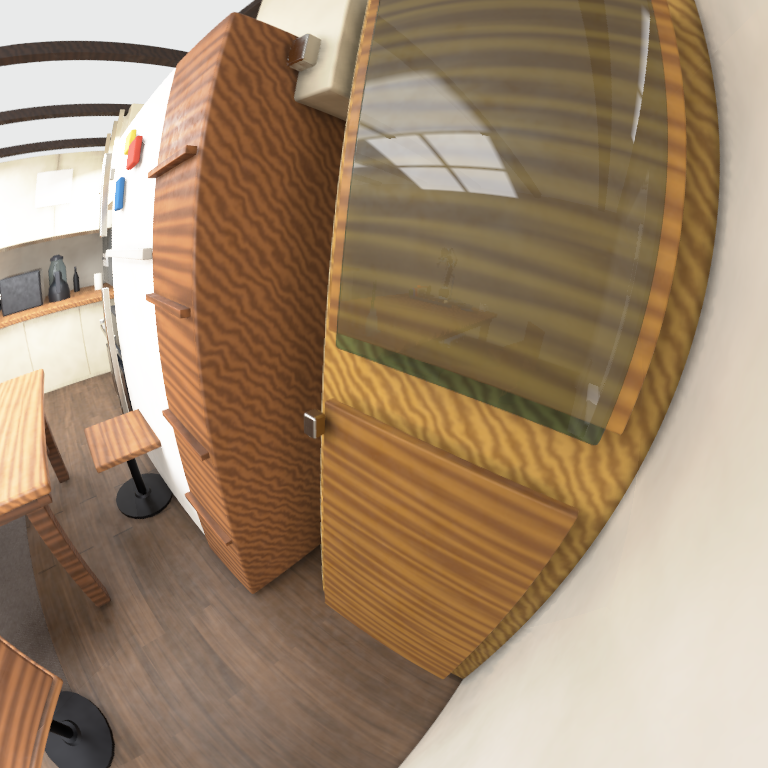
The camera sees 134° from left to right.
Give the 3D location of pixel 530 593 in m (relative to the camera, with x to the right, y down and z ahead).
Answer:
(0.369, 0.527, 0.655)

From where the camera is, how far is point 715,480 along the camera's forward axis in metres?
0.194

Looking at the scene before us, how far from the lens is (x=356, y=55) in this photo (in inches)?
22.24

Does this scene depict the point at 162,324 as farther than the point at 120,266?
No

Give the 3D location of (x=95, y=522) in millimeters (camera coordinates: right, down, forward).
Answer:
(-1681, 807, 1273)

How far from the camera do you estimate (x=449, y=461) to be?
602 millimetres

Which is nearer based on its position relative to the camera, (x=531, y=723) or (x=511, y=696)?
(x=531, y=723)

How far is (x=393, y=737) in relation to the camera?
69.8 cm

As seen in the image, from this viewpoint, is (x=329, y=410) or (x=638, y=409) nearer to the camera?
(x=638, y=409)

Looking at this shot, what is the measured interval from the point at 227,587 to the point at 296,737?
76.8 cm

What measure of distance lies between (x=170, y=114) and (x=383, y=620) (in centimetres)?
177.2

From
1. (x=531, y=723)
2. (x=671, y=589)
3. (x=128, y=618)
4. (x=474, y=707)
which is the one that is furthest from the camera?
(x=128, y=618)

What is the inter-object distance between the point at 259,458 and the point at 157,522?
109.0cm

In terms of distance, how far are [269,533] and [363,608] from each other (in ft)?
1.588

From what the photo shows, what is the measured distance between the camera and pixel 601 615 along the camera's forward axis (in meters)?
0.302

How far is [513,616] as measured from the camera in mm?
705

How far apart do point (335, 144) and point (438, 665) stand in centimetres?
176.4

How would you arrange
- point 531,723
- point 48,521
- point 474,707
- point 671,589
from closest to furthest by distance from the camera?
1. point 671,589
2. point 531,723
3. point 474,707
4. point 48,521

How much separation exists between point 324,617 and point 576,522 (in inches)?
46.27

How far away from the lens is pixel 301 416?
114.6 centimetres

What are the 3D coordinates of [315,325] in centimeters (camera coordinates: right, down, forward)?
(-22.5, -19.2, 105.5)

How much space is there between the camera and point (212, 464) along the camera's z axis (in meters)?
0.886

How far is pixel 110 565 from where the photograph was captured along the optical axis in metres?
1.086
